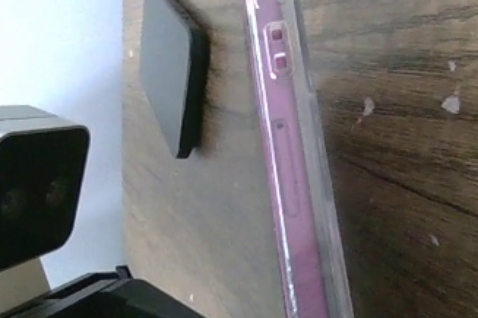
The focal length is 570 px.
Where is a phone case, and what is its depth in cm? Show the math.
Position in the image: (317, 305)
Endpoints: (281, 271), (343, 263)
Size in the image = √((343 − 281)² + (271 − 263)²) = 63 px
Real size ≈ 1.2 cm
Depth = focal length × real size ÷ size in the image = 570 × 1.2 ÷ 63 = 10.9 cm
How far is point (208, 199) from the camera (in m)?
0.297
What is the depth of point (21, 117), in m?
0.166
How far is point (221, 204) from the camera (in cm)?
27.5
